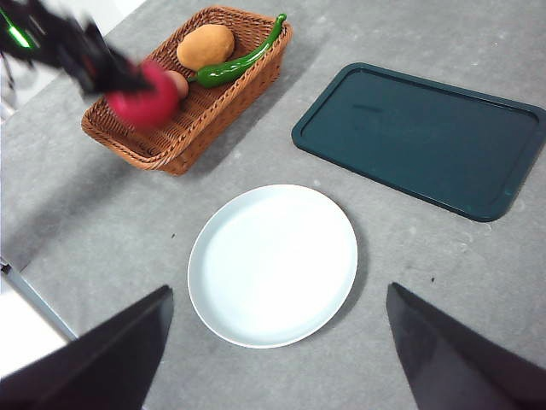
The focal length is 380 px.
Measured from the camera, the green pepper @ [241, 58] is 21.9in away.
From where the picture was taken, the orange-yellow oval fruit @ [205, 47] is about 22.6in away.
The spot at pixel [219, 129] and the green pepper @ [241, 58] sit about 4.4in from each other.
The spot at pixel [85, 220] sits 20.9in from the camera.
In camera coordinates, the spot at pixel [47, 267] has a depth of 19.8in.
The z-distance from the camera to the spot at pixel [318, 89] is 21.7in.
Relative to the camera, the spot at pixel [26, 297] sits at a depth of 19.2in.
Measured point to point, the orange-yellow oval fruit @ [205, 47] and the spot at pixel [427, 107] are 13.0in apart.
